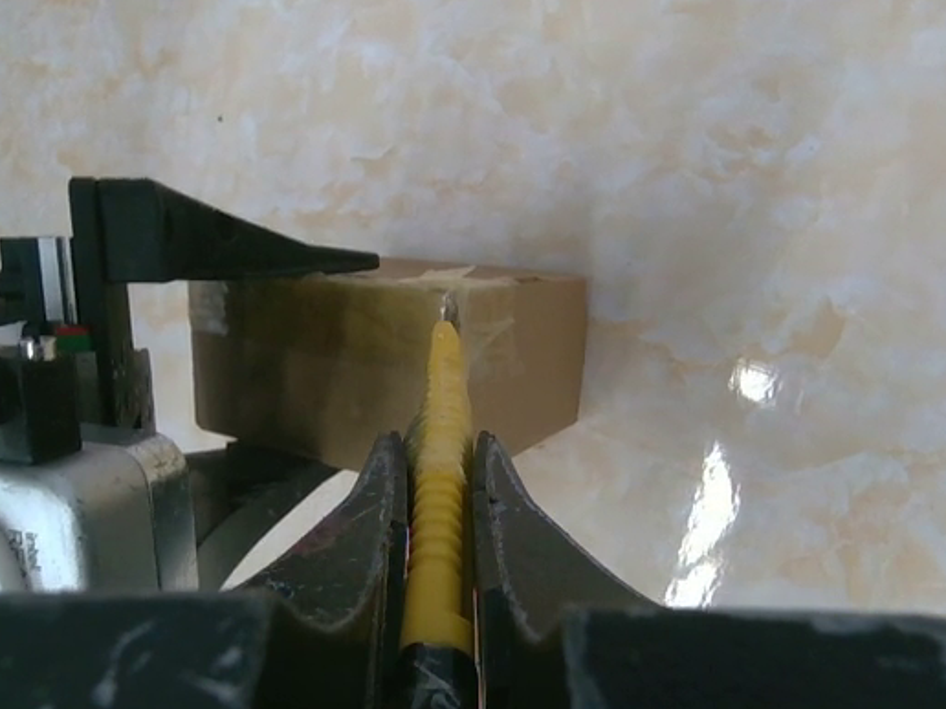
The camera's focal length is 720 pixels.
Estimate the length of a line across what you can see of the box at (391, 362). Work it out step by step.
Real size ~ 14.7 cm
Edges: (195, 373), (584, 353)
Size in the image = sqrt((584 - 195)**2 + (373 - 353)**2) = 390 px
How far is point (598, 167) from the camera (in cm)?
29.5
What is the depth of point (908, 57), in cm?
24.1
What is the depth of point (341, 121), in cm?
36.5
